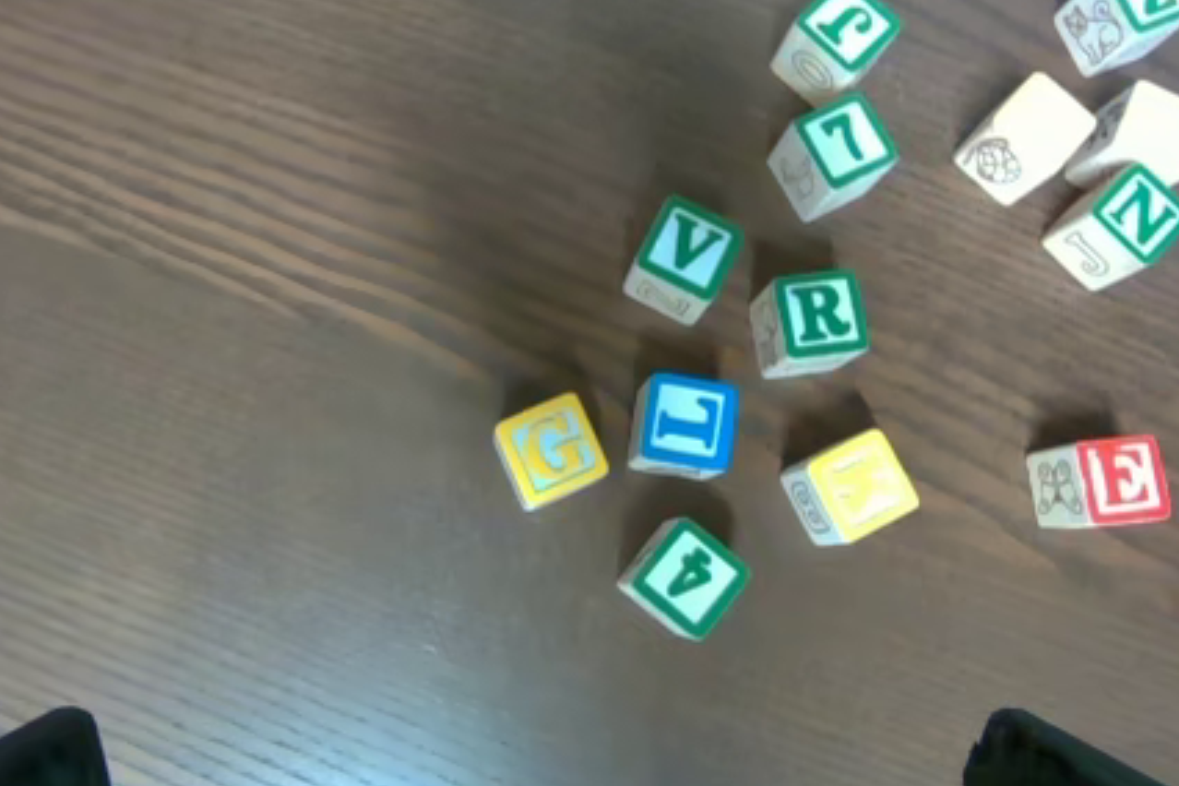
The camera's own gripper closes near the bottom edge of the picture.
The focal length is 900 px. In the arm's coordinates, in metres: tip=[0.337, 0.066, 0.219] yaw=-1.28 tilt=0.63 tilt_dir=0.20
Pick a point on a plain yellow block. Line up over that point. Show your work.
Plain yellow block: at (552, 449)
Where the gripper would land: (483, 652)
Offset right in the image ≈ 0.021 m
Offset up in the image ≈ 0.067 m
Image right, in the arm's axes = (cos(yaw), sin(yaw)) = (cos(-1.28), sin(-1.28)) = (0.287, -0.958)
Image up, in the arm's axes = (-sin(yaw), cos(yaw)) = (0.958, 0.287)
Move = offset right × image right + offset up × image up = 0.021 × (0.287, -0.958) + 0.067 × (0.958, 0.287) = (0.070, -0.001) m
Goal = tip + move = (0.337, 0.066) + (0.070, -0.001) = (0.407, 0.065) m
Length of the move = √(0.070² + (-0.001)²) = 0.070 m
Lined up to begin with (within 0.02 m)? 0.070 ≥ 0.02, so no
